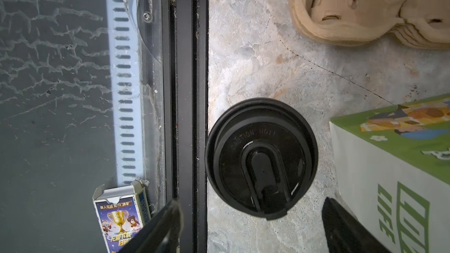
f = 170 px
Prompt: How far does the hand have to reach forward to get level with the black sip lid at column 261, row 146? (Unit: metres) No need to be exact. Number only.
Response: 0.04

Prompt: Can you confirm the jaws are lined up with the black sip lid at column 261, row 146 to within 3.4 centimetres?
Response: Yes.

